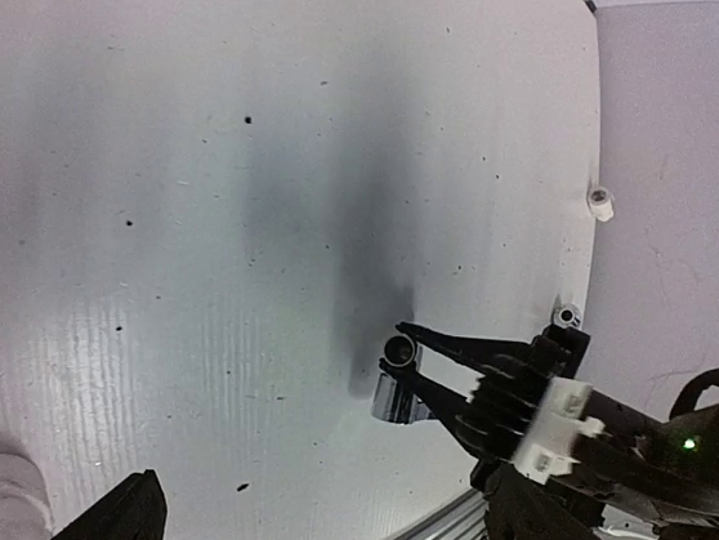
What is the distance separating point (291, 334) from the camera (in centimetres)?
24.6

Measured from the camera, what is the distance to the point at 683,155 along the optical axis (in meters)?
0.565

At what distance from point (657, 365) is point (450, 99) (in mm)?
581

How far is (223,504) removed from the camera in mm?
225

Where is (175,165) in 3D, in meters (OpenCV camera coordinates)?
(-0.083, -0.048, 0.184)

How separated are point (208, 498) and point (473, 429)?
0.154 m

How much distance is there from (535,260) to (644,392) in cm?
37.6

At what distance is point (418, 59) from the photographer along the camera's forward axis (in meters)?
0.291

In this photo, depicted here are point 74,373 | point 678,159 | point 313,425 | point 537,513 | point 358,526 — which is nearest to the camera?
point 537,513

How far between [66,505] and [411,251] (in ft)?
0.878

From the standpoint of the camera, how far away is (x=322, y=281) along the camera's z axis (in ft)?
0.841

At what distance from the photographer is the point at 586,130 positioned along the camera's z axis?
57.8 cm

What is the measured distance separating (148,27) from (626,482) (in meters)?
0.323

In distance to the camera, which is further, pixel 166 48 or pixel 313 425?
pixel 313 425

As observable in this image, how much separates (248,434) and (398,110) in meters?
0.227

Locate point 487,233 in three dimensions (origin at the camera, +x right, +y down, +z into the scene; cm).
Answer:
(11.7, -3.3, 38.8)

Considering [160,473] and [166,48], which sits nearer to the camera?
[166,48]

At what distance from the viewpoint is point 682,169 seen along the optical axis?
0.568 m

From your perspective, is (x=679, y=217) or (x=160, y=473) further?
(x=679, y=217)

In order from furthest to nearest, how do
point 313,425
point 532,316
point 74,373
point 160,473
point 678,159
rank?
point 678,159 → point 532,316 → point 313,425 → point 160,473 → point 74,373

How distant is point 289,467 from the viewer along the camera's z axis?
25.8cm

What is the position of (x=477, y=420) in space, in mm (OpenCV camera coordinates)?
(64, 80, 221)

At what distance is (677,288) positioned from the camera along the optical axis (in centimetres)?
58.1
